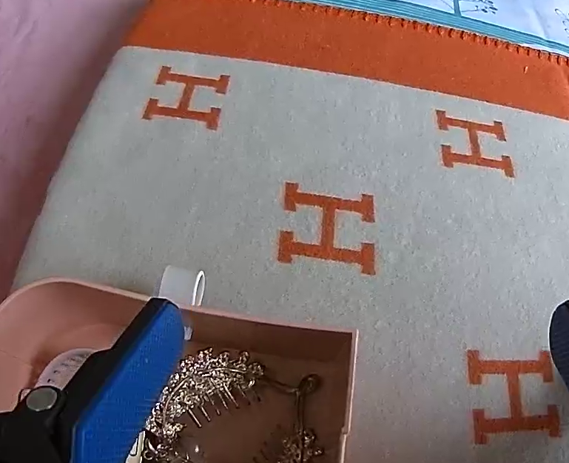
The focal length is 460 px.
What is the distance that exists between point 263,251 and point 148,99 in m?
0.120

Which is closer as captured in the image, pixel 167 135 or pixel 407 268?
pixel 407 268

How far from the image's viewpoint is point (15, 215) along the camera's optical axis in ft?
1.177

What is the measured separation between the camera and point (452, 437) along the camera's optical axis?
0.173 meters

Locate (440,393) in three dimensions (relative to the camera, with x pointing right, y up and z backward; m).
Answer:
(0.065, -0.073, -0.182)

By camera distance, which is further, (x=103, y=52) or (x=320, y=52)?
(x=103, y=52)

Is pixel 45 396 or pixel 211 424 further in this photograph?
pixel 211 424

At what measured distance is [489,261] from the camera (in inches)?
8.41

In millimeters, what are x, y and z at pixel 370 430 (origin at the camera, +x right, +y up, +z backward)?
(33, -83, -175)

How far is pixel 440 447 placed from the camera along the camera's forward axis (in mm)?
171

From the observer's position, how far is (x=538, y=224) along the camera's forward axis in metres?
0.225

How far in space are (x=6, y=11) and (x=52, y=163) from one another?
30.4 cm

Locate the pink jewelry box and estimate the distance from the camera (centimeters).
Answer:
[342,387], 14.8 centimeters

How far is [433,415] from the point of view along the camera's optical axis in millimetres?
178

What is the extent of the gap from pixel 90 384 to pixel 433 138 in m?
0.226

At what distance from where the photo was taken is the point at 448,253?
216 millimetres

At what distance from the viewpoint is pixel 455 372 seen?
18.7 centimetres

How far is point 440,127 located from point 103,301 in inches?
8.17
